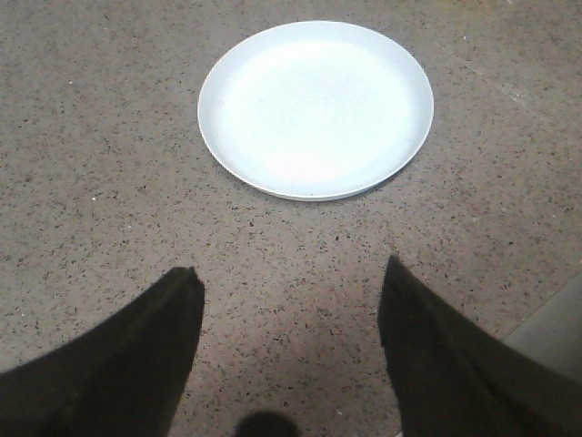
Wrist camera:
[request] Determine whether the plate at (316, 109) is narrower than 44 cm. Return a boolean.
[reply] True
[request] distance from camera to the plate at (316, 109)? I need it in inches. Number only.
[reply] 14.5
